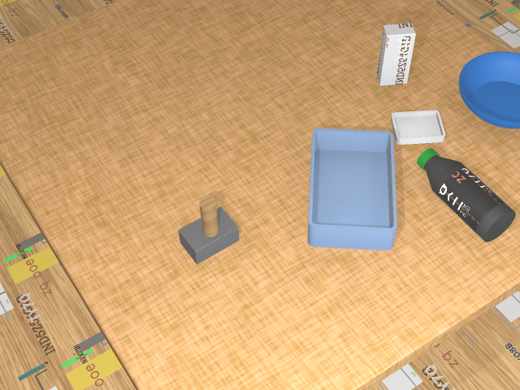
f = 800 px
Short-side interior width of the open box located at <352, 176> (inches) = 4.1 inches
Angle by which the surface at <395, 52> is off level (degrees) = 90 deg
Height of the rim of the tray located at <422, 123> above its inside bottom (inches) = 0.3 inches
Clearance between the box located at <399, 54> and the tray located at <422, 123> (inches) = 2.7 inches
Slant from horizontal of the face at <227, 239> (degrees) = 90 deg
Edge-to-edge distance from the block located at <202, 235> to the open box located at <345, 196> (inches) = 3.6 inches
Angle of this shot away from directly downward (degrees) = 38 deg
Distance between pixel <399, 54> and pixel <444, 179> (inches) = 9.2 inches
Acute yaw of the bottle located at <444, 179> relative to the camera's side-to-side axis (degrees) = 56 deg
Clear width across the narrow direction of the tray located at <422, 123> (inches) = 1.9 inches
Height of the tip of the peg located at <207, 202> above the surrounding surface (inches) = 2.3 inches
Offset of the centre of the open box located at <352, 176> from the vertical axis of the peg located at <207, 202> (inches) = 8.0 inches
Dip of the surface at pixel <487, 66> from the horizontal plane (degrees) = 54 deg
